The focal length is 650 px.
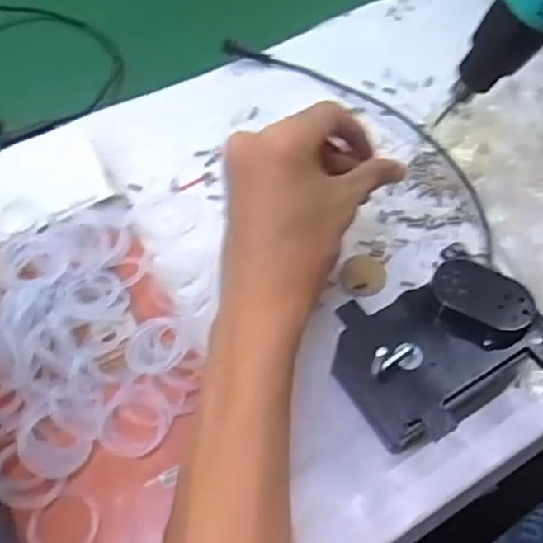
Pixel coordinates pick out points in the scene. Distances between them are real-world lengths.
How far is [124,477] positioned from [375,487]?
13.0 centimetres

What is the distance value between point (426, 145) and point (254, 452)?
266mm

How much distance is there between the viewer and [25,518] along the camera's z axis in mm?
314

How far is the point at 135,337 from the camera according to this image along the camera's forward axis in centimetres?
36.5

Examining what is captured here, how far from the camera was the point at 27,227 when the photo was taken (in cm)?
40.6

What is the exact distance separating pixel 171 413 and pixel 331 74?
0.917 feet

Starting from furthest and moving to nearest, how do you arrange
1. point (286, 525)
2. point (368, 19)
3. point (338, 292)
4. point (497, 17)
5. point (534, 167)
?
point (368, 19) → point (534, 167) → point (338, 292) → point (497, 17) → point (286, 525)

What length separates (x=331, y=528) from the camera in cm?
32.5

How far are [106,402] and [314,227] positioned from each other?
14.1 cm

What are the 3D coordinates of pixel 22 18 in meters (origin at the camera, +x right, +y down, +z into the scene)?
(-0.190, -0.193, 0.532)

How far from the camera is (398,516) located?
0.327 metres

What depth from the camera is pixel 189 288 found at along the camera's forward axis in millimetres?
394

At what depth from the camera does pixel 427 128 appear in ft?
1.531

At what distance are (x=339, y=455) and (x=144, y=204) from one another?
0.204m

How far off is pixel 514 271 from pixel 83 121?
0.979 feet

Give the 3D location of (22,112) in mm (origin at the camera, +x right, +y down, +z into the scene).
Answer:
(-192, -122, 533)

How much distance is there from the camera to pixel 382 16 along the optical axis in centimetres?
52.6

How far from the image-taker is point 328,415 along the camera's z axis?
35.6cm

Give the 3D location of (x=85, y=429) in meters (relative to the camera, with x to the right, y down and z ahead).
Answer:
(-0.094, 0.080, 0.333)

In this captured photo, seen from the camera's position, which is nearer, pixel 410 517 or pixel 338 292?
pixel 410 517

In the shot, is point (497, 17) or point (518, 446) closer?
point (497, 17)

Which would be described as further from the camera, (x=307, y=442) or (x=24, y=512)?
(x=307, y=442)

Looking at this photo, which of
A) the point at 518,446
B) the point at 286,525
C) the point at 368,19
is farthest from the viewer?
the point at 368,19
